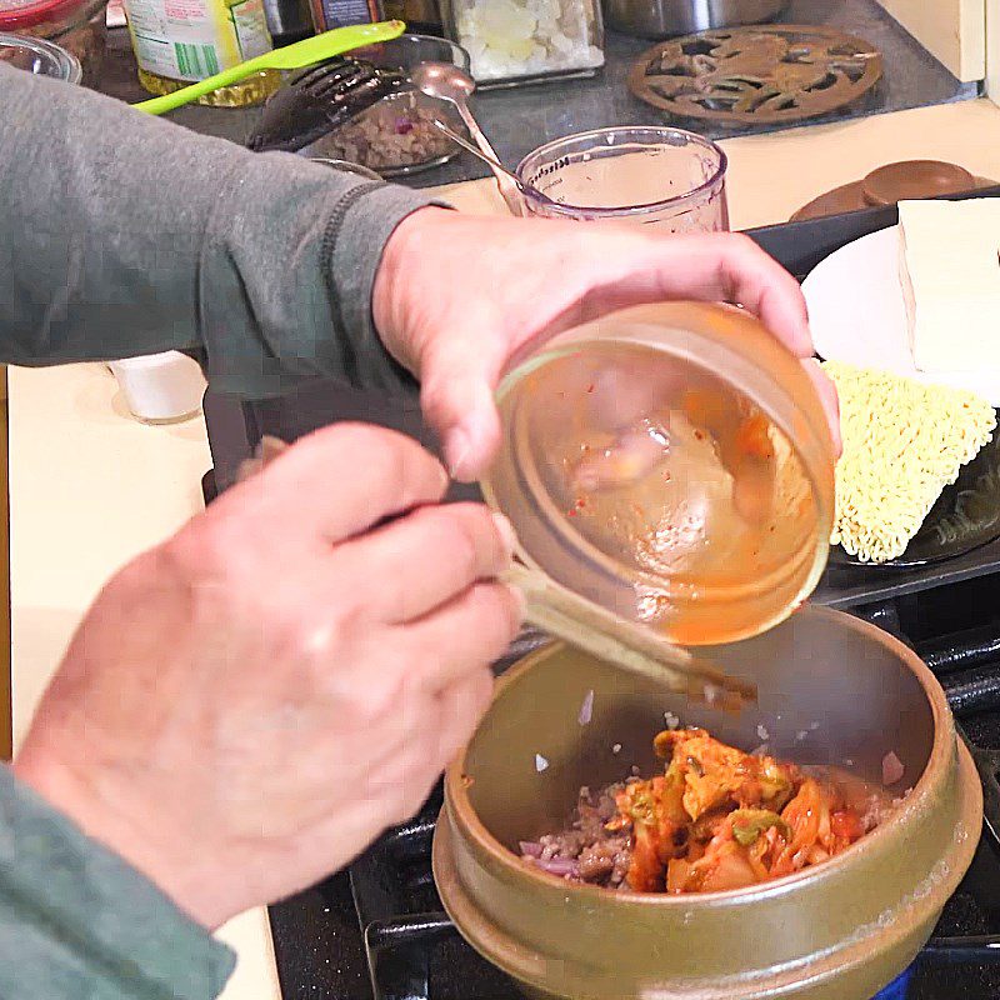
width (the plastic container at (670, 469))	4.8 inches
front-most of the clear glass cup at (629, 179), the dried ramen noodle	The dried ramen noodle
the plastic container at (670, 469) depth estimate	29.6 inches
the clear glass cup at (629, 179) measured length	4.1 inches
